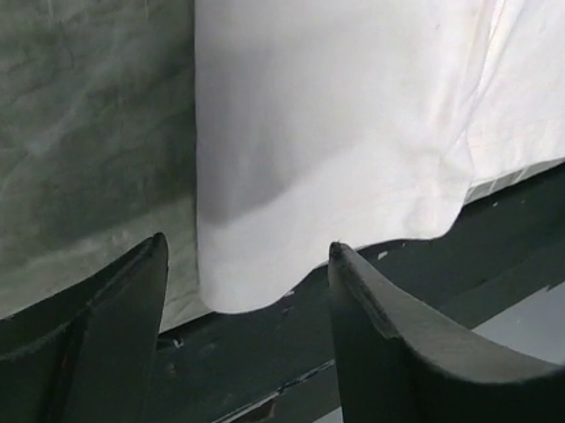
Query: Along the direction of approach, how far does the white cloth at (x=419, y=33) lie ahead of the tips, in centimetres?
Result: Approx. 7.5 cm
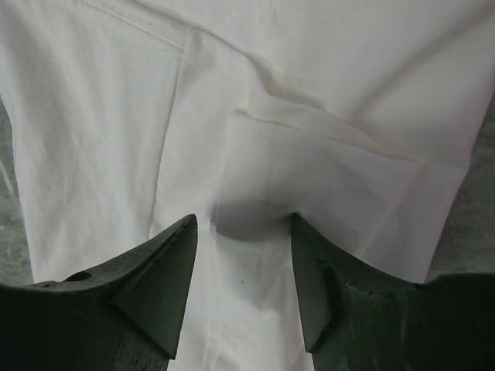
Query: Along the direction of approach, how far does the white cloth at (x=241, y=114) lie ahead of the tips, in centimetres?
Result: Approx. 3.2 cm
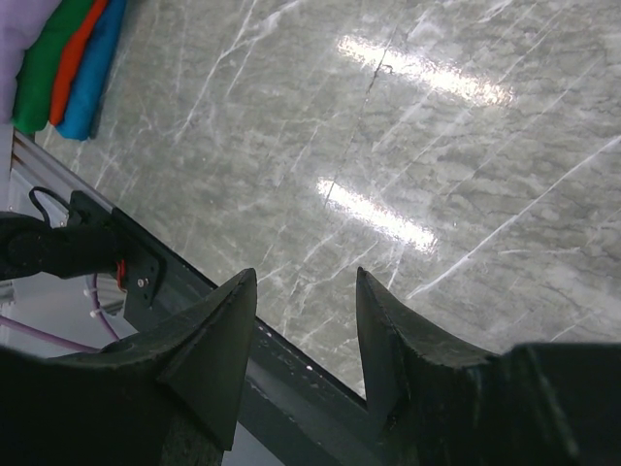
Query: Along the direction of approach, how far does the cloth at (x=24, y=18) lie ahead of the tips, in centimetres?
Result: Approx. 31.7 cm
